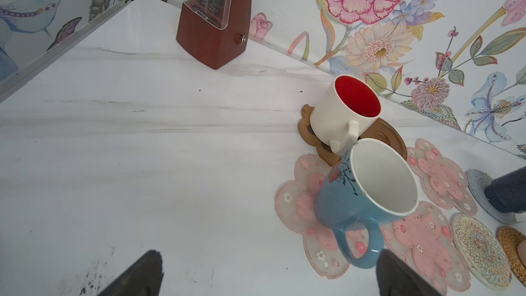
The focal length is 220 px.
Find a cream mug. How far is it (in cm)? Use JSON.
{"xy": [346, 112], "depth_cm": 30.5}
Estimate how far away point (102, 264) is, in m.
0.198
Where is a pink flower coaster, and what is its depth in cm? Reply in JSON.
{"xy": [442, 176], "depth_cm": 43.5}
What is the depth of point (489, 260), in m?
0.350
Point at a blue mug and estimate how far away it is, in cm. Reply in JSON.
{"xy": [385, 191], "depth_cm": 25.7}
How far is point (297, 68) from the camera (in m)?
0.474
